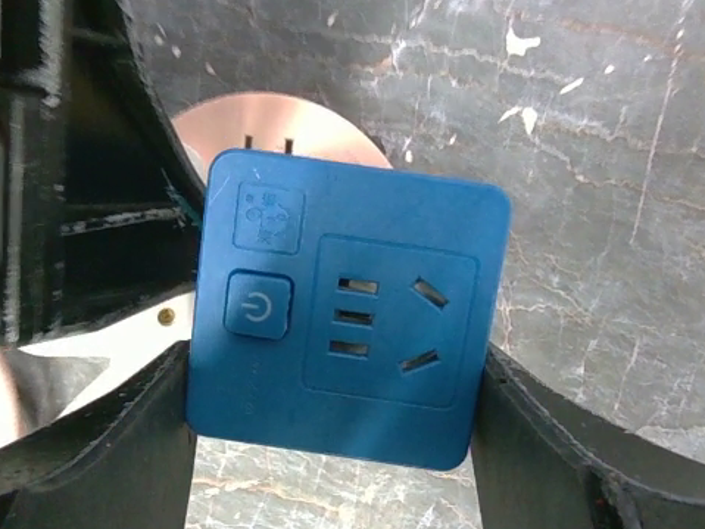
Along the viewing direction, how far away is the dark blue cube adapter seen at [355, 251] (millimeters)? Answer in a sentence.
The distance between the lens and the dark blue cube adapter seen at [355, 251] is 122 millimeters.

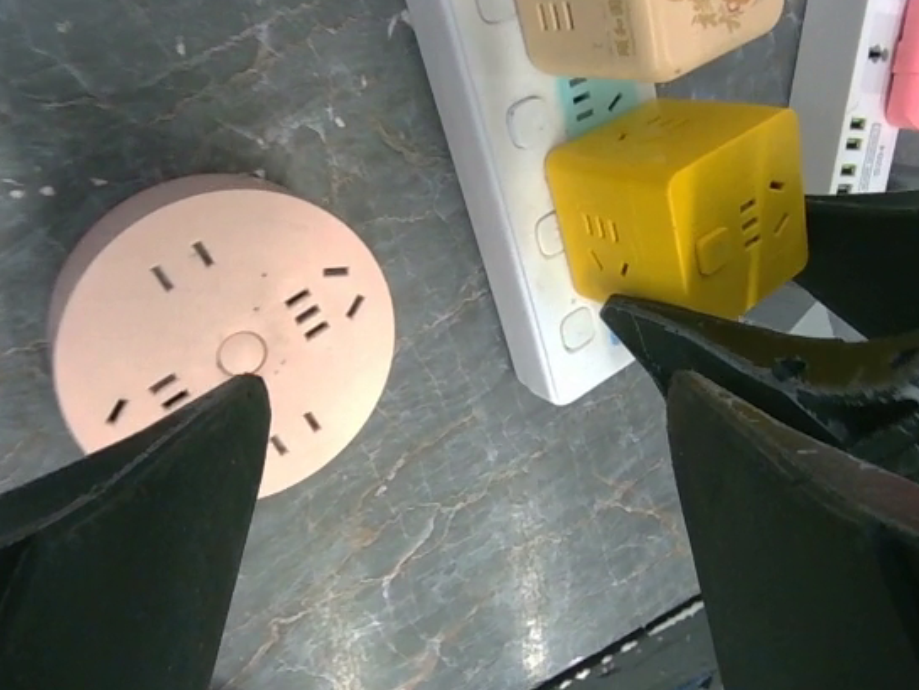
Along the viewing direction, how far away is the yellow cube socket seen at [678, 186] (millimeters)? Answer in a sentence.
The distance between the lens and the yellow cube socket seen at [678, 186] is 209 millimeters.

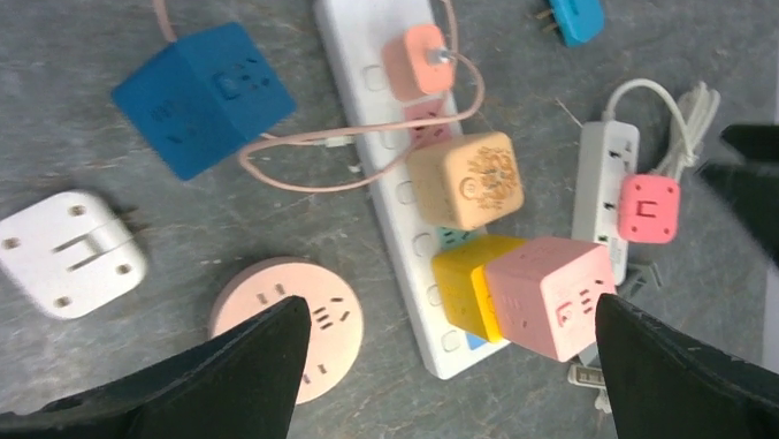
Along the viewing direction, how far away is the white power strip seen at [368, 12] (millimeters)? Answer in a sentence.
The distance between the lens and the white power strip seen at [368, 12] is 338 millimeters.

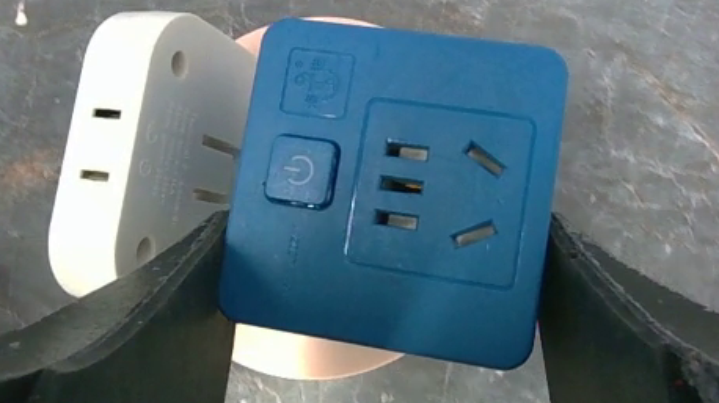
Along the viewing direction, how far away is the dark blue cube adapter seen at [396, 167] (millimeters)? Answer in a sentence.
The distance between the lens and the dark blue cube adapter seen at [396, 167] is 124 millimeters.

